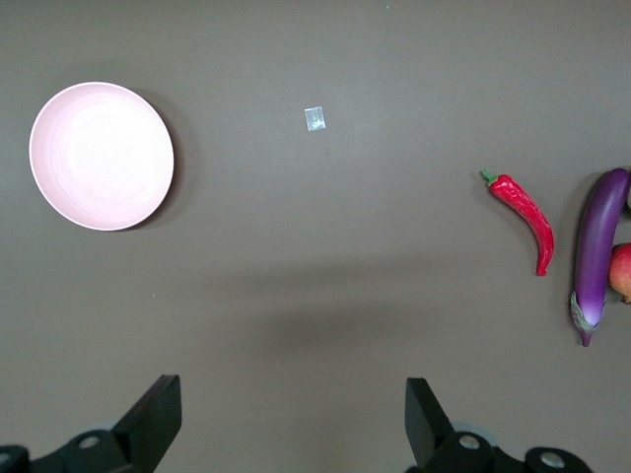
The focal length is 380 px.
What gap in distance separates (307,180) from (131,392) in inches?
16.76

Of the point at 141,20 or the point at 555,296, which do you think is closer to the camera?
the point at 141,20

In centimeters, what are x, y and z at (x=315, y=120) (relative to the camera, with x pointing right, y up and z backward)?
(-0.4, 16.5, -52.5)

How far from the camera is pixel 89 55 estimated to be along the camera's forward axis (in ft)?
1.701

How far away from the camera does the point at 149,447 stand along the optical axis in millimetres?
122

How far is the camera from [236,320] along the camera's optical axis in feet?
1.866

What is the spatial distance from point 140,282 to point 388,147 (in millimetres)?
410

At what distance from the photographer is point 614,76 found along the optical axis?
0.508m

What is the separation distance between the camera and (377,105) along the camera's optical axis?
52.0 cm

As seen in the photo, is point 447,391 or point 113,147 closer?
point 113,147

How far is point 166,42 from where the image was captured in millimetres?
515

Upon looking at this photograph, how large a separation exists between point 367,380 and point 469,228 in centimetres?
27.2

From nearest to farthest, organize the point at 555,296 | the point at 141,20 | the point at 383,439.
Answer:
the point at 141,20 < the point at 555,296 < the point at 383,439

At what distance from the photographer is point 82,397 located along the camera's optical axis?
59.4 cm

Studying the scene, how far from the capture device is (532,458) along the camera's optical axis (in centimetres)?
9.7

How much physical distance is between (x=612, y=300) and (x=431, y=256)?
0.903ft

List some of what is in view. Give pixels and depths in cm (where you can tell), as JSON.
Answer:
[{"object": "purple eggplant", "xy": [597, 252], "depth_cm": 51.0}, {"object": "pink plate", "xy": [102, 156], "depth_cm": 53.3}, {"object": "red chili", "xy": [526, 209], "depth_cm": 51.7}, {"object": "red round fruit", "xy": [622, 272]}]

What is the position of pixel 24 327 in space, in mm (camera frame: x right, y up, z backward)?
(-450, -133, -579)
